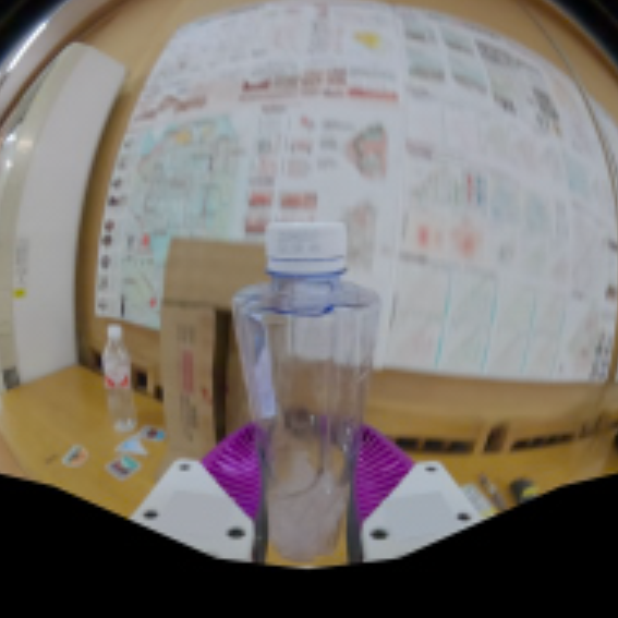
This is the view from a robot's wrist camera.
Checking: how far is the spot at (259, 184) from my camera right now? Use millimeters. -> around 602 millimeters
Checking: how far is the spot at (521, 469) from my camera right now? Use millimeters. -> around 443 millimeters
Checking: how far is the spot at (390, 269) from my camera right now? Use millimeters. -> around 574 millimeters
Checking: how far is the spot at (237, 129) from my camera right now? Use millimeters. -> around 599 millimeters
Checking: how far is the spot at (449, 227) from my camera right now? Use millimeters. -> around 547 millimeters
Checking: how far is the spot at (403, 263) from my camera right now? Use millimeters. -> around 570 millimeters
